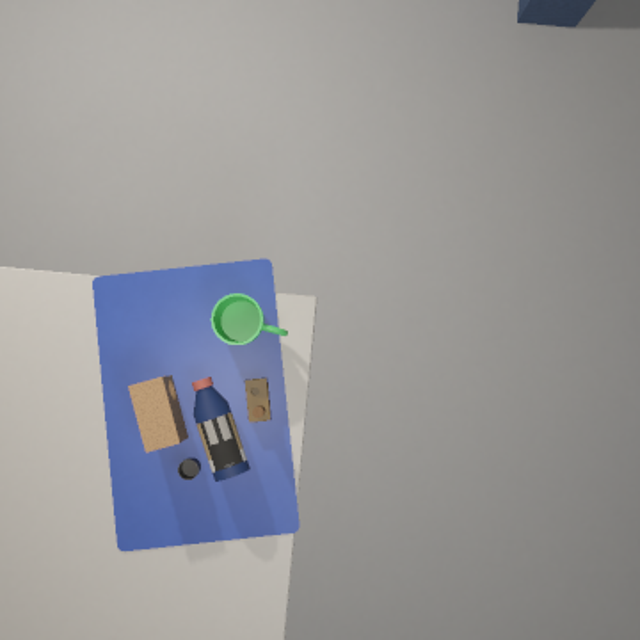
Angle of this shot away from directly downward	3 degrees
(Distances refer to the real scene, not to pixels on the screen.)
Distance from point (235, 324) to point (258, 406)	13.5 centimeters
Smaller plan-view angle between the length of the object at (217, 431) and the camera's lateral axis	71 degrees
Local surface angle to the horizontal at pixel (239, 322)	0 degrees
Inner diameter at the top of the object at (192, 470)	2.8 centimeters
